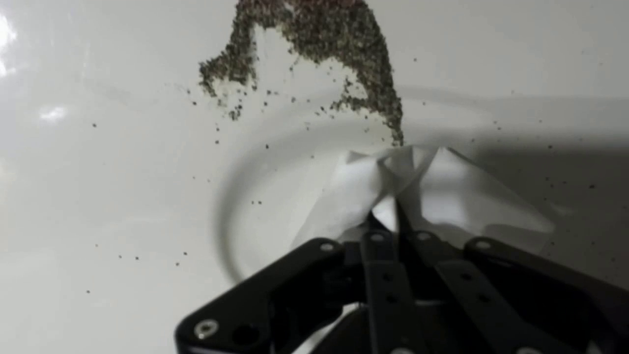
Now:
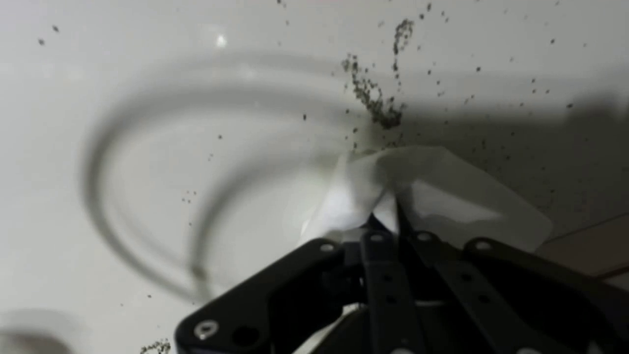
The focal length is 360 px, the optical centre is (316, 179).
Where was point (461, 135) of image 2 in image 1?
hidden
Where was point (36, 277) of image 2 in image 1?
out of view
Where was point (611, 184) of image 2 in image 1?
out of view
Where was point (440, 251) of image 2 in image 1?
on the gripper
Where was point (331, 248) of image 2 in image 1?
on the gripper
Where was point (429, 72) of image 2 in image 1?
hidden
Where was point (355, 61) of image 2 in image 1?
hidden
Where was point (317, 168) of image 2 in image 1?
hidden
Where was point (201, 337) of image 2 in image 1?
on the gripper
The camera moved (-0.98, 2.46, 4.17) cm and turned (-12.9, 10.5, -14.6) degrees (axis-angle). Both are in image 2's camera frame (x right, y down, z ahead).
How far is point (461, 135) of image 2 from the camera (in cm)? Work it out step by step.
Same point in image 1: hidden, so can't triangulate
Depth: about 15.9 cm
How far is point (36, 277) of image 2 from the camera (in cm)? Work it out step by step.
Same point in image 1: out of view, so can't triangulate
Depth: about 15.2 cm
